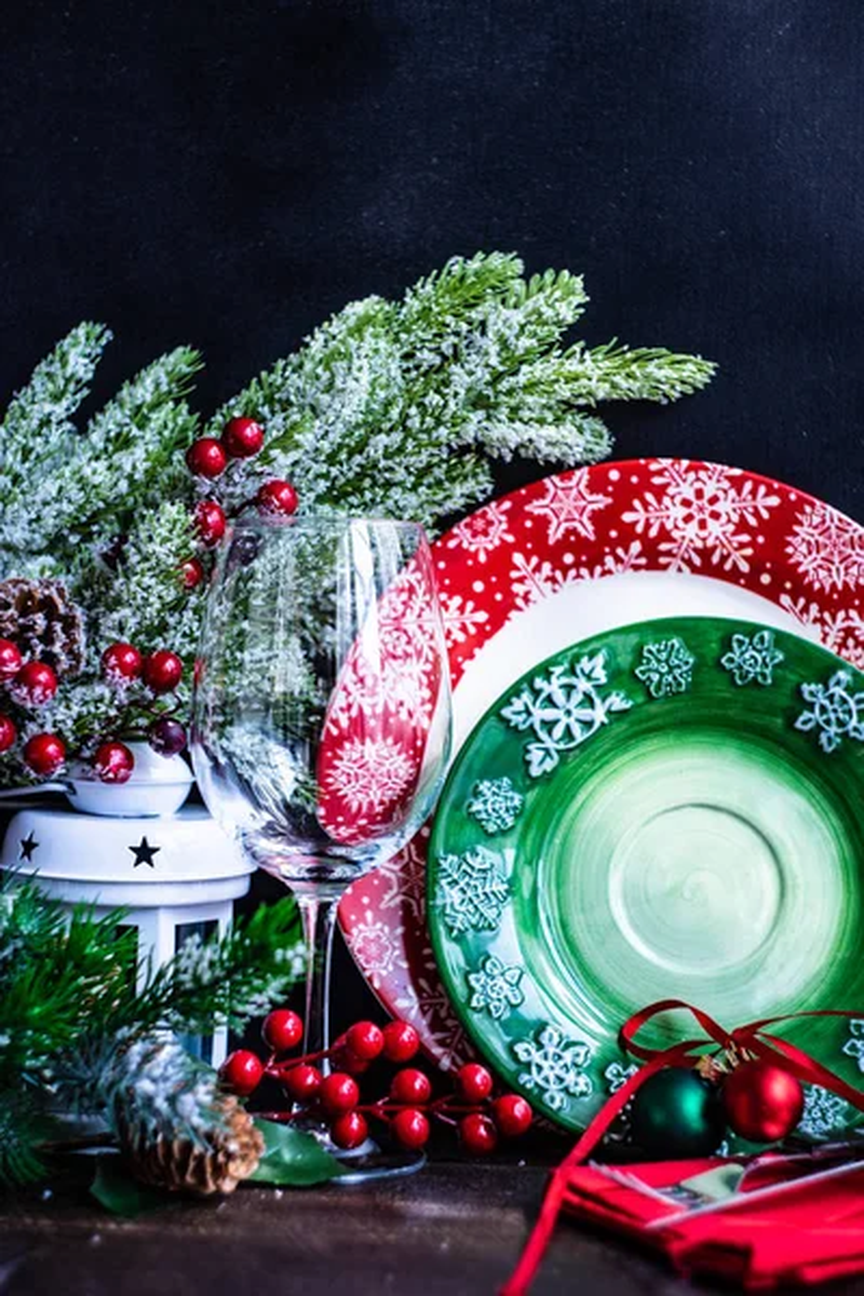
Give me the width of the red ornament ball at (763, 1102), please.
27mm.
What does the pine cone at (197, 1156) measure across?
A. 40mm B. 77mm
A
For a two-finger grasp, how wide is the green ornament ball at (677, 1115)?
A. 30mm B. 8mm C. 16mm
A
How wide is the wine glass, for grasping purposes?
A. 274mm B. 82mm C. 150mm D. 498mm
B
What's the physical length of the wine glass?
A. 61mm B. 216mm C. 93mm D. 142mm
B
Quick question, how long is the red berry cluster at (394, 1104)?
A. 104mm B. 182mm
A
